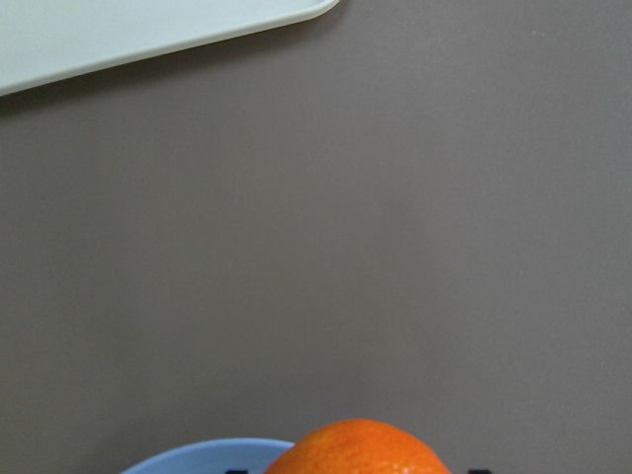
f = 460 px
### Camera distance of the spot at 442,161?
242 mm

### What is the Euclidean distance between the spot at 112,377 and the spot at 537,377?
219 mm

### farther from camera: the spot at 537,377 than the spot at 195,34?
no

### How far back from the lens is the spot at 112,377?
242 mm

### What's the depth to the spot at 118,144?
258 mm

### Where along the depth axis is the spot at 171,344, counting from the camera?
242 mm

